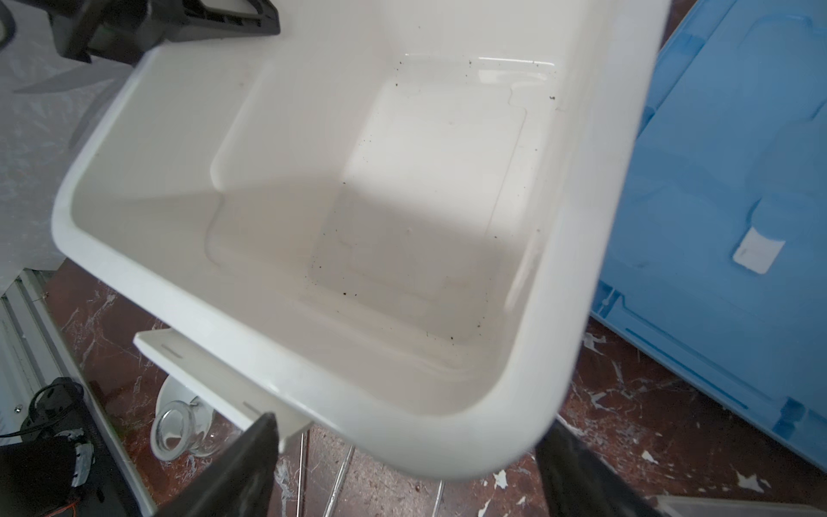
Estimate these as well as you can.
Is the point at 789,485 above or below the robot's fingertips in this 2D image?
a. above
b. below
b
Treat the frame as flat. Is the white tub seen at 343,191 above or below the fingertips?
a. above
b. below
a
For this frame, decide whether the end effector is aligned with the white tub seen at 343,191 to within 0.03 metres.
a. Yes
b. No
b
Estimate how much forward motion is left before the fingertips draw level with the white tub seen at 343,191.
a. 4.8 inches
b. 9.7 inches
b
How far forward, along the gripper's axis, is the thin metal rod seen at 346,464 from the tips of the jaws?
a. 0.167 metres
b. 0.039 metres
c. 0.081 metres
c
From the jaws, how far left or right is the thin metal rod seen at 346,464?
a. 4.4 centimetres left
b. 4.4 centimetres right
a
